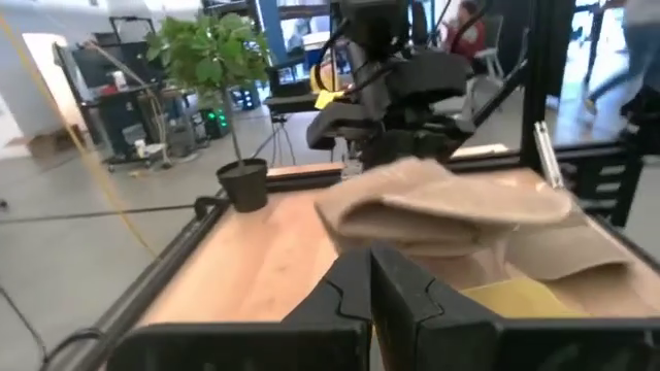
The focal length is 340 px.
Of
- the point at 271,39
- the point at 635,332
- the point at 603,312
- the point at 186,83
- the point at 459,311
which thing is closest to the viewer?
the point at 635,332

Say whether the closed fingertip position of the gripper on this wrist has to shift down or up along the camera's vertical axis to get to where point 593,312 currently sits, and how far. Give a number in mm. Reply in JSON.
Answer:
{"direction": "down", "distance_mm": 131}

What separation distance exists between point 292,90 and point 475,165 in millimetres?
837

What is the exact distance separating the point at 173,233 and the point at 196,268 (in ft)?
7.57

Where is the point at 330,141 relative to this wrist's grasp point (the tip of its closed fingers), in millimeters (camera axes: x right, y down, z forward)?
(-12, -62, 192)

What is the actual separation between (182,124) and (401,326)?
5.44 meters

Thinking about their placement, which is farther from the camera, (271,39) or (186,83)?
(271,39)

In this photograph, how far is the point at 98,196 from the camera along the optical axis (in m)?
3.72

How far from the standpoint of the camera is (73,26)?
4262 millimetres

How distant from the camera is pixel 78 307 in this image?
1.98 m

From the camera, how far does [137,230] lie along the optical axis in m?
2.83

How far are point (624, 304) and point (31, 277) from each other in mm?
3248

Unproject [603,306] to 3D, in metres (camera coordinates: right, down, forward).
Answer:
(0.332, 0.144, 0.404)

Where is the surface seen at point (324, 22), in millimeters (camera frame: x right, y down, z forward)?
(-34, -676, 1346)

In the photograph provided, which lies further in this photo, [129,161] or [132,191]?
[129,161]

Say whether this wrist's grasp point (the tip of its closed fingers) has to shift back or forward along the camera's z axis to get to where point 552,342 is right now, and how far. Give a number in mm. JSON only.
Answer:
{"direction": "back", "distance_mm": 74}

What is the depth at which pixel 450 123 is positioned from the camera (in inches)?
13.27

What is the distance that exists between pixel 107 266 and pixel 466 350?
2.88 metres

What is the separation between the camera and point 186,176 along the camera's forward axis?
3.92 m

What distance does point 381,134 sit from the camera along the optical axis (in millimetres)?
309

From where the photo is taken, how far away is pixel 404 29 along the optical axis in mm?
307

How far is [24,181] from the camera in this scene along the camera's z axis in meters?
4.65

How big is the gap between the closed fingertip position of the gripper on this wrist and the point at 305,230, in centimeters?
58.0

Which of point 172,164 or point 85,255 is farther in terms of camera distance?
point 172,164

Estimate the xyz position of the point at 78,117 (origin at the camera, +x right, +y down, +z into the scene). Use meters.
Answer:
(-3.386, -0.947, 4.405)

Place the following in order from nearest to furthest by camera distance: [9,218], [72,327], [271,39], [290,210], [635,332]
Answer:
1. [635,332]
2. [290,210]
3. [271,39]
4. [72,327]
5. [9,218]

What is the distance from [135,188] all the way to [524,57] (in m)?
4.11
